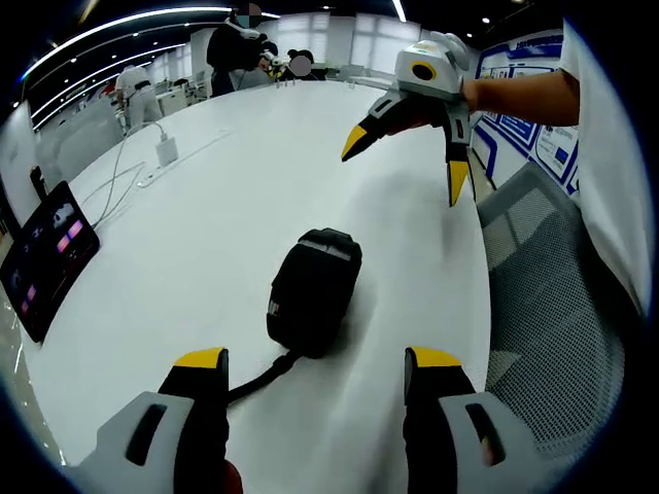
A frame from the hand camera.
In camera coordinates, point [192, 255] has a depth of 21.3 cm.
The depth of the white plug at [166, 153] is 33.0 cm.
From the viewpoint of this photo, point [194, 253] is 21.5 cm away.
From where the picture was taken, point [466, 283] is about 21.9 cm away.
The z-distance from the camera to point [224, 196] is 28.5 cm.
The segment joining the white plug at [166, 153] and point [403, 406] has a length of 54.3 cm.
As the crow flies, point [194, 253] to point [176, 172] is 23.4 cm.
